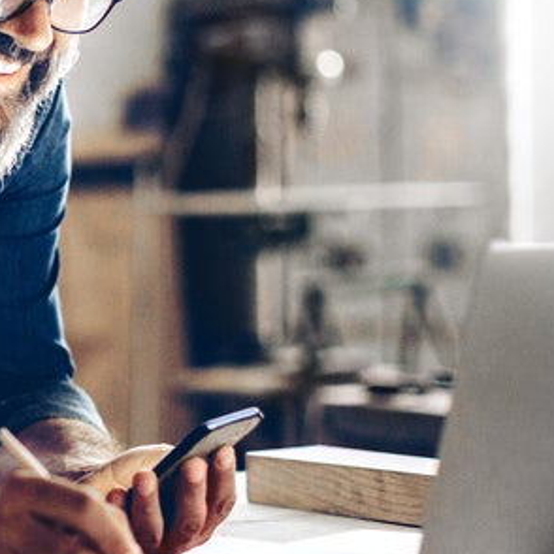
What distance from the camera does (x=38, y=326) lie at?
6.28 ft

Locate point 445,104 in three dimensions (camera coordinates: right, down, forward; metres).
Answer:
(0.63, -0.65, 6.71)

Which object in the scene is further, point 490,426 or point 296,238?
point 296,238

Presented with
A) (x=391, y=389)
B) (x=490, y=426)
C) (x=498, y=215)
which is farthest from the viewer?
(x=498, y=215)

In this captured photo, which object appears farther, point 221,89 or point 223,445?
point 221,89

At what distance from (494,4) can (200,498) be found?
577cm

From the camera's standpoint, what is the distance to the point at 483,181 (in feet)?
22.6

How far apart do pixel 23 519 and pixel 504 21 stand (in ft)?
19.9

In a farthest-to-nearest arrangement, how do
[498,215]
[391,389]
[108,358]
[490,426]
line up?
[498,215] → [108,358] → [391,389] → [490,426]

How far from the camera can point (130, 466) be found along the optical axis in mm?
1494

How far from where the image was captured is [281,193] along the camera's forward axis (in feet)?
19.2

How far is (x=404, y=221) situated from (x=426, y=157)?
255mm

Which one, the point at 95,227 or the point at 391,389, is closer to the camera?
the point at 391,389

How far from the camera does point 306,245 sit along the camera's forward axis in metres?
6.03

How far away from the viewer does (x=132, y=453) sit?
1509 mm

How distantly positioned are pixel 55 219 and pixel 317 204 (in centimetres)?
410

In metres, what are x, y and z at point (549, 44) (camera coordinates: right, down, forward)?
(1.09, -0.93, 7.16)

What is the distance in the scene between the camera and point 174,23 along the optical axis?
20.1 feet

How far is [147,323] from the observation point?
5842mm

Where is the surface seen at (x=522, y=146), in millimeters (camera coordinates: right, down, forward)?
(973, -519, 7092)

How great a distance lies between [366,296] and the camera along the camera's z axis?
255 inches

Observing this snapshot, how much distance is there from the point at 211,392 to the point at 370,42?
1.41m

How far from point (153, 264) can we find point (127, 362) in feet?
1.24
